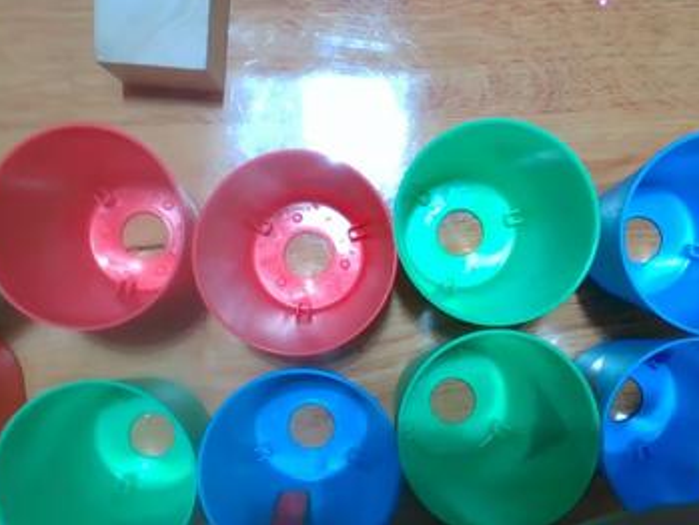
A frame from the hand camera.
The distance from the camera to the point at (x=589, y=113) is 43 cm.
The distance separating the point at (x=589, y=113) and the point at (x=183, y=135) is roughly 19 cm.
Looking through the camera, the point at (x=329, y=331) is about 38 cm away.
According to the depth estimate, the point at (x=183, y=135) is 43 cm from the camera.
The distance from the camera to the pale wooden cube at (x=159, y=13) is 37 cm.
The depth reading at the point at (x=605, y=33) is 43 cm.
